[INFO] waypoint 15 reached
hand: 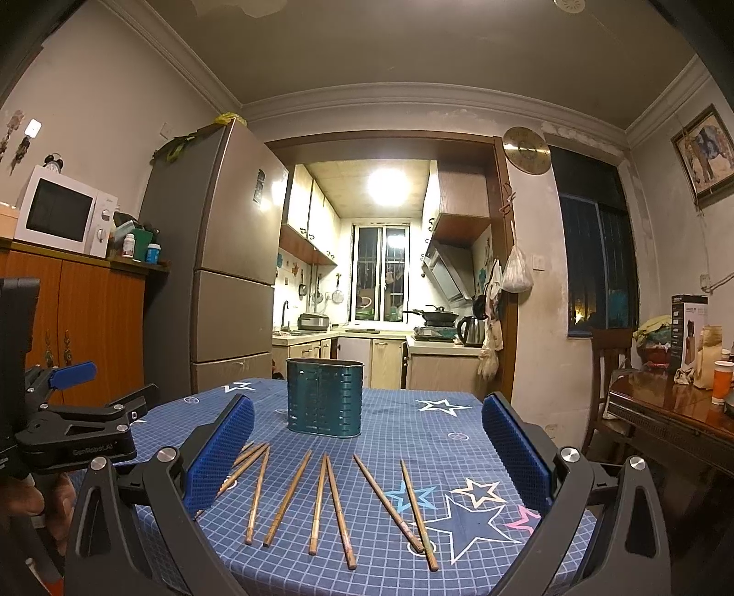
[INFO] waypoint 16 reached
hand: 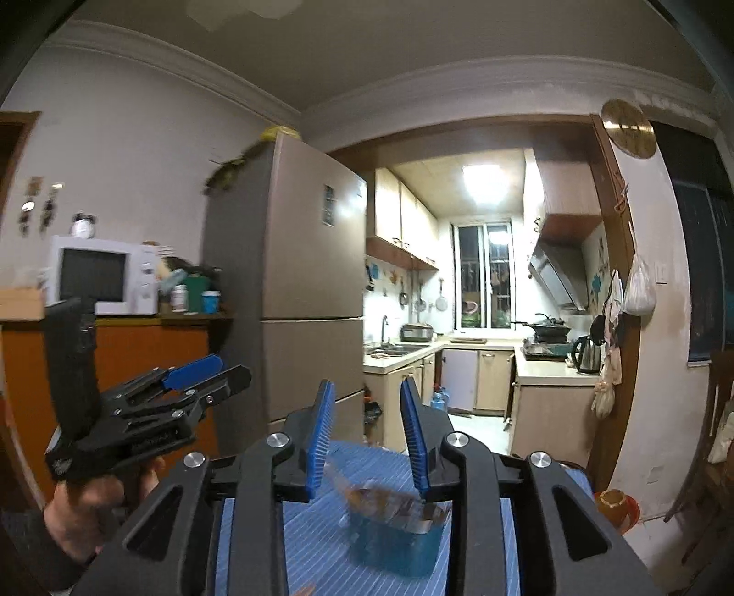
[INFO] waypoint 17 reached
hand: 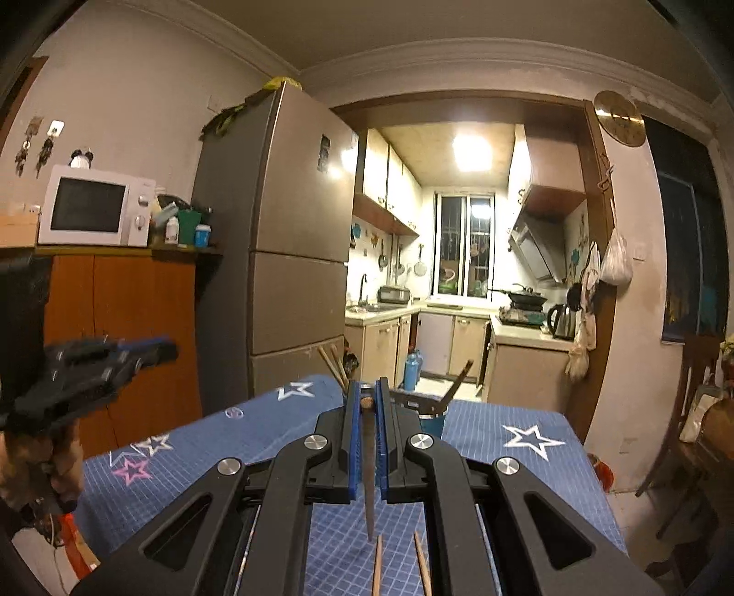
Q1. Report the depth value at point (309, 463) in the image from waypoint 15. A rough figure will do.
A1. ~38 centimetres

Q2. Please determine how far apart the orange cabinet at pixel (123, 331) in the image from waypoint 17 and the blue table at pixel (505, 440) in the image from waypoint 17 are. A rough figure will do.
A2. ~109 centimetres

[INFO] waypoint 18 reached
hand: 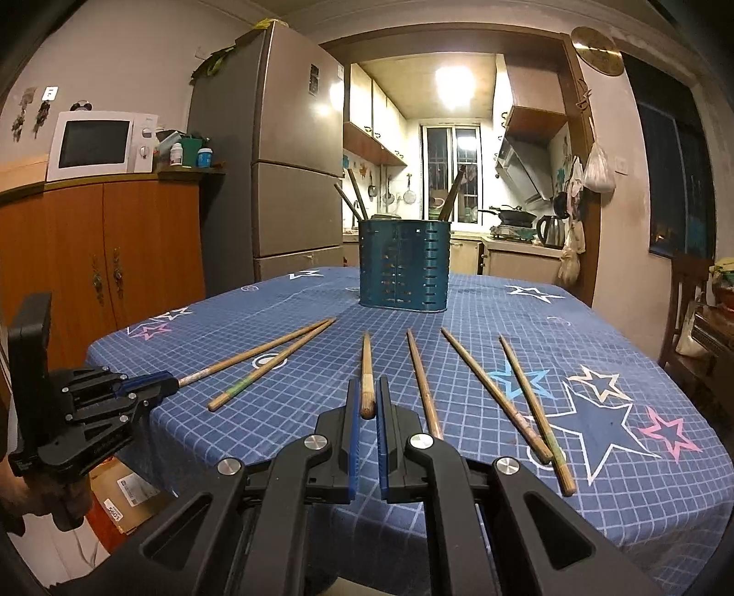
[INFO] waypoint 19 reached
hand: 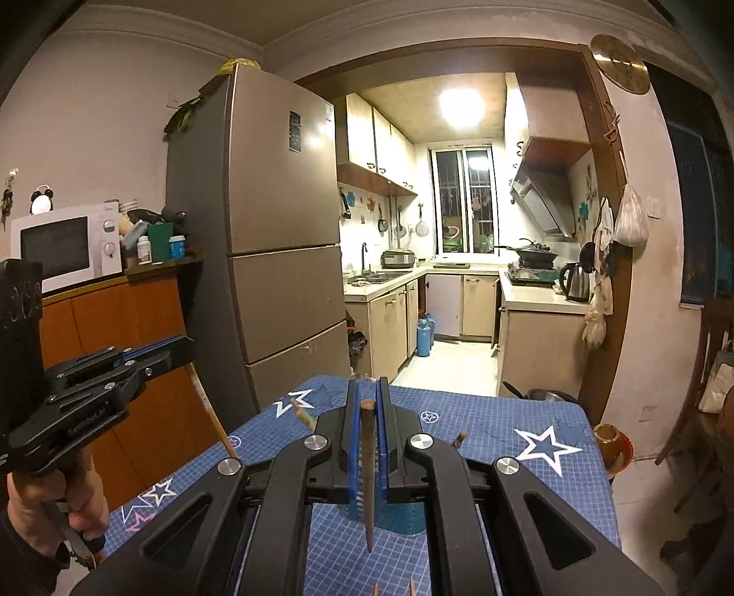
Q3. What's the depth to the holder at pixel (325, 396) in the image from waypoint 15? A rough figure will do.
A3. ~50 centimetres

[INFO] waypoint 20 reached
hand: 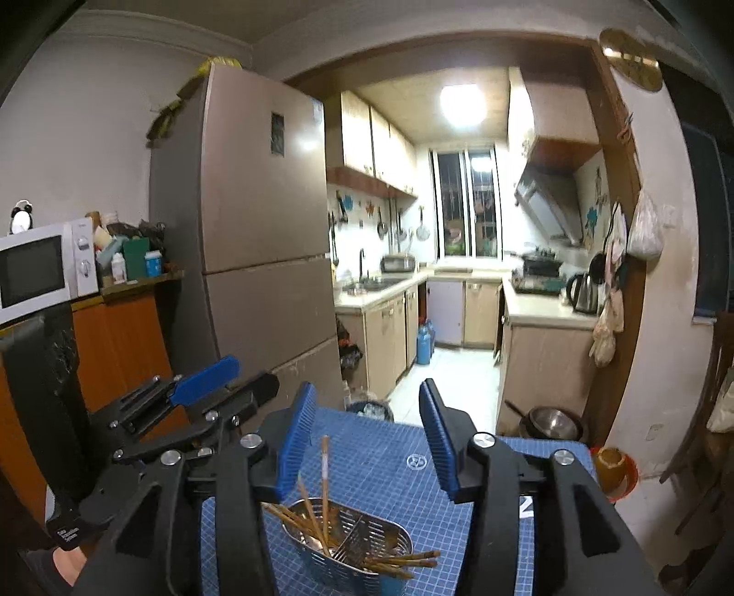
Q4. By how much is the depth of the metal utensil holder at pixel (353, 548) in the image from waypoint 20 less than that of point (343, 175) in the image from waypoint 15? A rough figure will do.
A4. 227 centimetres

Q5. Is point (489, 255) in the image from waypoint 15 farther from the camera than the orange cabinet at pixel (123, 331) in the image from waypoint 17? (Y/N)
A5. Y

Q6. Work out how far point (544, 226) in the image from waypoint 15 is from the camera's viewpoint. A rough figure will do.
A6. ~138 centimetres

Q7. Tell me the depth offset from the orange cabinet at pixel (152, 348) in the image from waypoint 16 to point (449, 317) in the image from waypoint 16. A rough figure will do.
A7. ~265 centimetres

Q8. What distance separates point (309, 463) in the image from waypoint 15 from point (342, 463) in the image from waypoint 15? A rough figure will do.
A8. ~5 centimetres

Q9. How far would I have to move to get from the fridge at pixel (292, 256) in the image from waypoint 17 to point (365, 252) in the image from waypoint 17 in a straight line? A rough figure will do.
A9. ~202 centimetres

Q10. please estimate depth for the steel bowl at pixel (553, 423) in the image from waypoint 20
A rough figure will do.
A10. ~113 centimetres

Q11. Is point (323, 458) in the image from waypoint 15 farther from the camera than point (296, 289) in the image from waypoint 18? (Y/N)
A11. N

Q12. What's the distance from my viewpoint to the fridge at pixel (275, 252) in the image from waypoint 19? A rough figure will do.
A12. ~90 centimetres

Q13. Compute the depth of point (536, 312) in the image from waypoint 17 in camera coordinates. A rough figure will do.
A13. ~182 centimetres

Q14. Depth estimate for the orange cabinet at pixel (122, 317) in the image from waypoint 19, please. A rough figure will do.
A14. ~64 centimetres

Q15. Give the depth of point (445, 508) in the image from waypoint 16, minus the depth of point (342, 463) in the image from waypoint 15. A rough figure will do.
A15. -8 centimetres

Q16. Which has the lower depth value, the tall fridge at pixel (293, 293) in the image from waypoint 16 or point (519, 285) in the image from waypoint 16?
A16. the tall fridge at pixel (293, 293) in the image from waypoint 16

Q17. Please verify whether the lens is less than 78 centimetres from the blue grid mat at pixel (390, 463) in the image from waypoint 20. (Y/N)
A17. Y

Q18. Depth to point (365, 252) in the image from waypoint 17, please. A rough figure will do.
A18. ~296 centimetres

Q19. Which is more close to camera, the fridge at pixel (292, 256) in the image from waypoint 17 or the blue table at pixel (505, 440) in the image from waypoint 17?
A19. the blue table

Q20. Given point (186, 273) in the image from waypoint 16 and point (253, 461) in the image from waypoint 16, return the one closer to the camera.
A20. point (253, 461) in the image from waypoint 16

